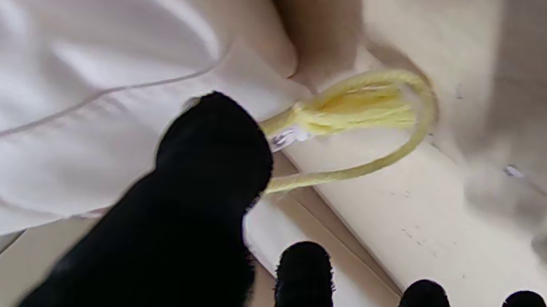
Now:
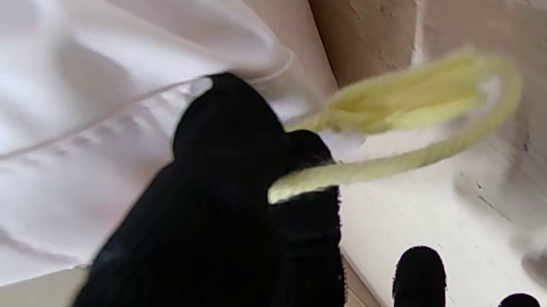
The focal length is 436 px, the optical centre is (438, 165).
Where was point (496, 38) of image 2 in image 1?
out of view
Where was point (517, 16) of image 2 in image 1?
out of view
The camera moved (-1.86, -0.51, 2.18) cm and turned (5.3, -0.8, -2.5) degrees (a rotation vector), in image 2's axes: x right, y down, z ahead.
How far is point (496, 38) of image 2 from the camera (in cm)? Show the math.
In image 1: out of view, so can't triangulate
Depth ≈ 13.2 cm
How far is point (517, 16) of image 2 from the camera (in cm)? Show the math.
In image 1: out of view, so can't triangulate
Depth ≈ 12.2 cm
